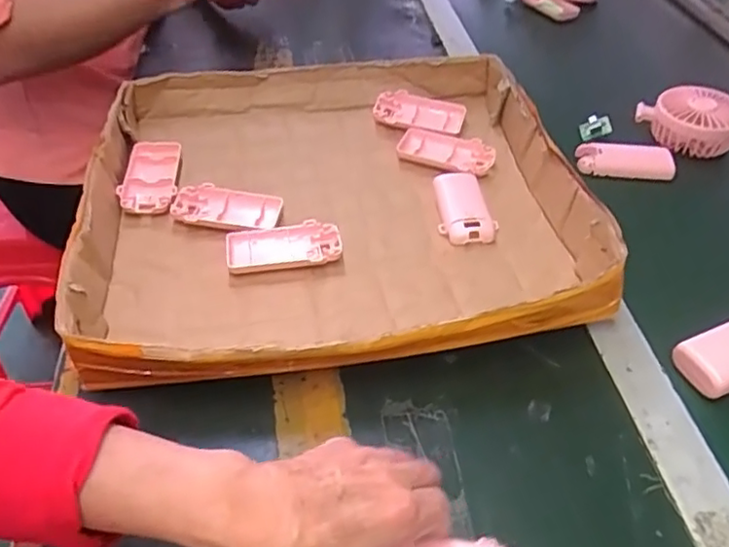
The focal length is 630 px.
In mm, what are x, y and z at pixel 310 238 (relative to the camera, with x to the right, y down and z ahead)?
(-45, -29, 534)

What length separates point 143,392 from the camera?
1.424 feet

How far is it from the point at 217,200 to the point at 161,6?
26.0 cm

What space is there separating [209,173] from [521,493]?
0.417 m

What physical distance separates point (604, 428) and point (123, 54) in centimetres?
65.9

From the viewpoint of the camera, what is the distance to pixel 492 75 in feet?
2.162

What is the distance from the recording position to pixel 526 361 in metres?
0.463

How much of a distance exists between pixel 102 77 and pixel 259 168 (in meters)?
0.273

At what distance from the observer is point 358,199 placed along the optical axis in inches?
23.64

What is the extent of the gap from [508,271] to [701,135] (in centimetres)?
28.5

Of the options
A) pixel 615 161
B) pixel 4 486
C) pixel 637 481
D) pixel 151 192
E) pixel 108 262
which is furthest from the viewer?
pixel 615 161

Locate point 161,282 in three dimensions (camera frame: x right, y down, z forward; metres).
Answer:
(-0.160, 0.007, 0.496)

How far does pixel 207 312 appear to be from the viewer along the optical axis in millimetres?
470

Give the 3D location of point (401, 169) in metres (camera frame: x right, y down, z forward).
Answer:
(0.037, -0.105, 0.638)

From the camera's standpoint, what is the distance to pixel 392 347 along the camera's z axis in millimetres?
423

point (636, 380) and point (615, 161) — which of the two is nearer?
point (636, 380)

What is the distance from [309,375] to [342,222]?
169 mm

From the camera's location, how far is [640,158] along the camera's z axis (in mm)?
627

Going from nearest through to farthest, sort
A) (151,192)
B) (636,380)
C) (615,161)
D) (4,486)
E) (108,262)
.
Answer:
(4,486) → (636,380) → (108,262) → (151,192) → (615,161)

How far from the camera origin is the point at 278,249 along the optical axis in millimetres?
527

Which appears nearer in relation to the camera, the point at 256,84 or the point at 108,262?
the point at 108,262

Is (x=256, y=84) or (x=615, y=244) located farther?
(x=256, y=84)

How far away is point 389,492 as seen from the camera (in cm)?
30.9
